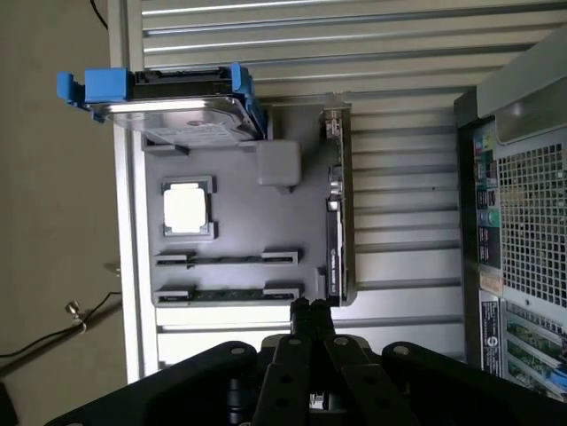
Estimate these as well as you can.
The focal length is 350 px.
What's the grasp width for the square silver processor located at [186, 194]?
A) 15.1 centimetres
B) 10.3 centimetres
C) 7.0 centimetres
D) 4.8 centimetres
D
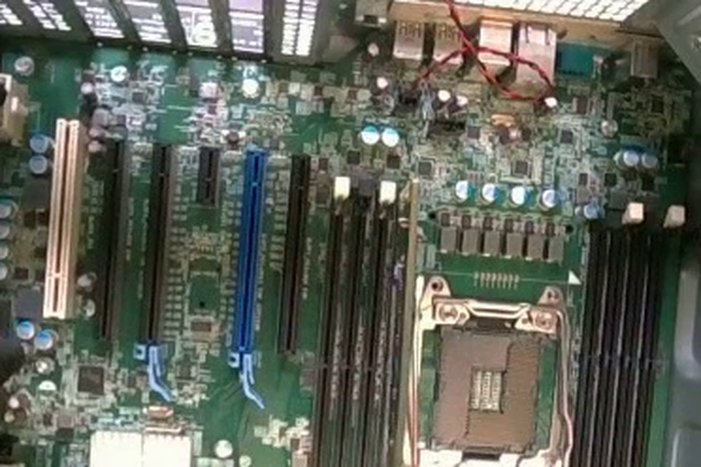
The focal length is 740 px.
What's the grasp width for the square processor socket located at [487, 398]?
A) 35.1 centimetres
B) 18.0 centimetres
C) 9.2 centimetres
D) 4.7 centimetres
D
